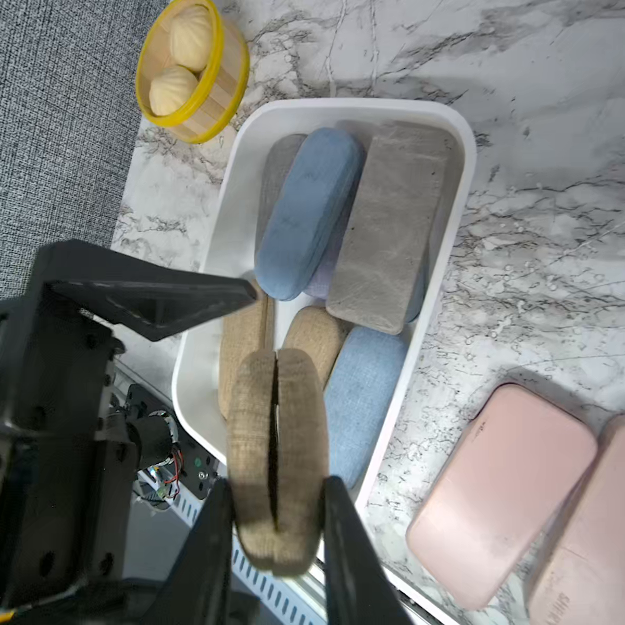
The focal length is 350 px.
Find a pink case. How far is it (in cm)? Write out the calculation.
Position in the image: (523, 454)
Edges: (434, 576), (556, 407)
Apparent span = √((556 - 434)² + (576 - 407)²) = 208 px
True span ≈ 16.0 cm
Depth = focal length · true span / apparent span = 350 · 16.0 / 208 = 26.9 cm
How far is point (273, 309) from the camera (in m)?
0.41
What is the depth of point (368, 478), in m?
0.29
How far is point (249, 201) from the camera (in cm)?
41.8
